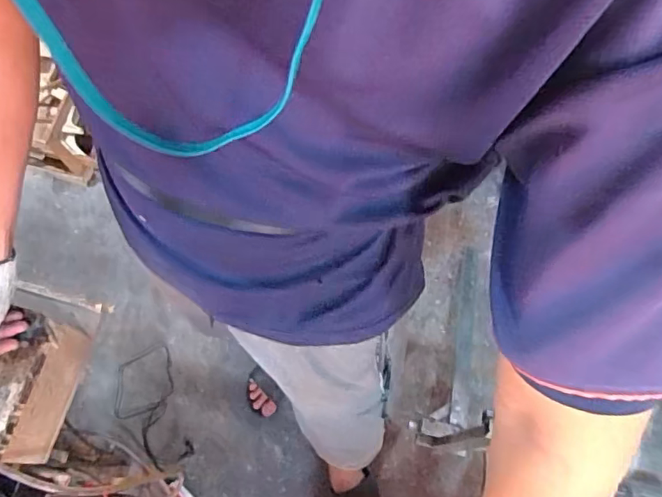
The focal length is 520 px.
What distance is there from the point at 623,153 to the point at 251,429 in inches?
46.05

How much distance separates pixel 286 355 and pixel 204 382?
78.6 cm

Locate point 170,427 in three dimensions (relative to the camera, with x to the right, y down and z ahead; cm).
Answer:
(-38.9, 43.1, 119.7)

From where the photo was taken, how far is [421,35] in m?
0.222

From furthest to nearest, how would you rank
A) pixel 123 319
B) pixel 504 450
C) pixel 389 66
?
1. pixel 123 319
2. pixel 504 450
3. pixel 389 66

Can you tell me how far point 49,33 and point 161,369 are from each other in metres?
1.199

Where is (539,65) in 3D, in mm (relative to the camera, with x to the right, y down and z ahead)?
(73, -65, 202)

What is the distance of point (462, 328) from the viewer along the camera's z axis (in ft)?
4.097

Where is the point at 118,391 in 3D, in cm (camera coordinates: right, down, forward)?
(-53.8, 36.1, 124.2)

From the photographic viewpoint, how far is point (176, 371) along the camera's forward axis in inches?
49.30

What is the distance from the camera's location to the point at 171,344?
127.5 cm

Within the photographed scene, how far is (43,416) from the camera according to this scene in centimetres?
58.6

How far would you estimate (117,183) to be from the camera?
425 mm

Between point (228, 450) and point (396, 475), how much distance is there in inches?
15.83

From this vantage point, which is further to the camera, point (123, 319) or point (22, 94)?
point (123, 319)

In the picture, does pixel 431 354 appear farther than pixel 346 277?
Yes

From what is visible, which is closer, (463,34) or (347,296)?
(463,34)

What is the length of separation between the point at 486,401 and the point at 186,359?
72.8 cm

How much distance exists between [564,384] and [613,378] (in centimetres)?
2.1

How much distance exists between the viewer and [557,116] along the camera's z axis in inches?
8.23

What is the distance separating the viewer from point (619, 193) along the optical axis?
208 mm

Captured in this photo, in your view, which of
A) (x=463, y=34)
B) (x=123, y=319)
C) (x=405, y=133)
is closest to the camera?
(x=463, y=34)

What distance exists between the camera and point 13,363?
54.3cm
